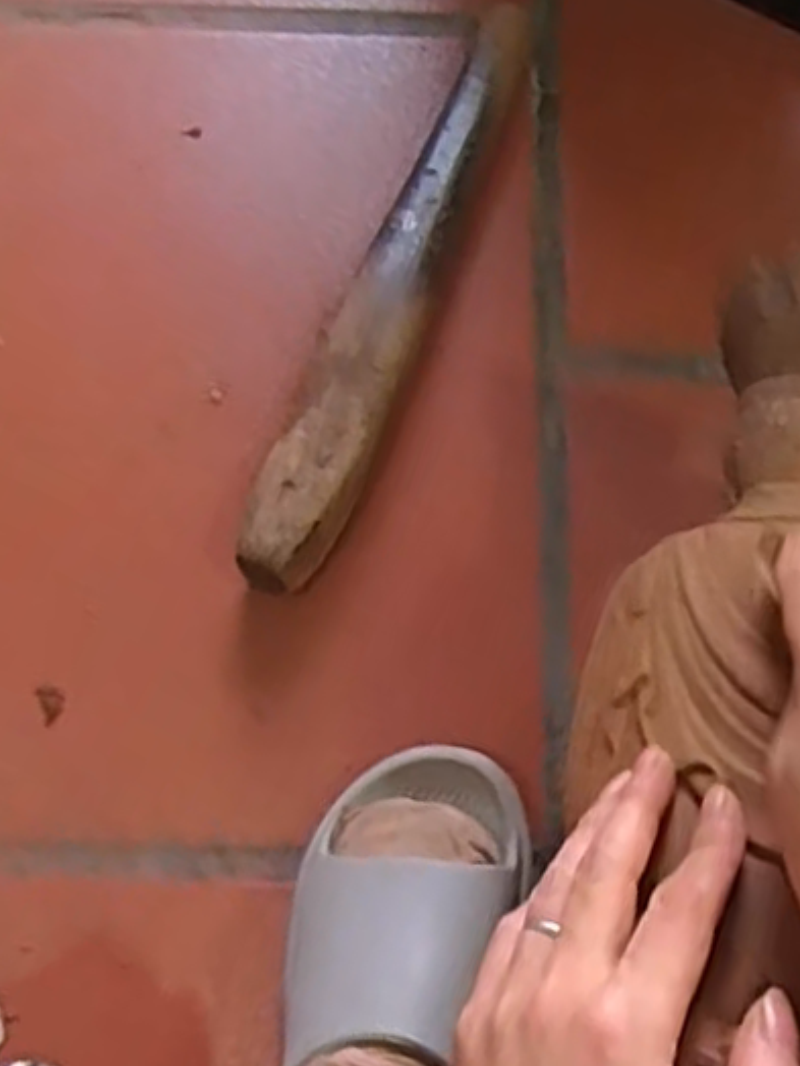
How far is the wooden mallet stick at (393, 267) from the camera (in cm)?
66.0
